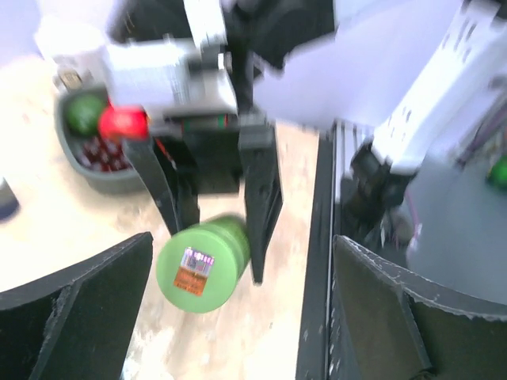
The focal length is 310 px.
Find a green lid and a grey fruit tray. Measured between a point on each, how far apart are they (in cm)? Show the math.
Green lid: at (201, 264), depth ≈ 17.9 cm
Grey fruit tray: at (123, 181), depth ≈ 45.2 cm
Gap across the image ≈ 17.5 cm
Depth gap = 45.2 - 17.9 = 27.3 cm
Total distance = √(gap across the image² + depth gap²) = √(17.5² + 27.3²) = 32.4 cm
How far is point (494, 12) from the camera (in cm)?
29.5
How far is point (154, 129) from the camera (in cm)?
20.6
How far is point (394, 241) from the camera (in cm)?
52.2
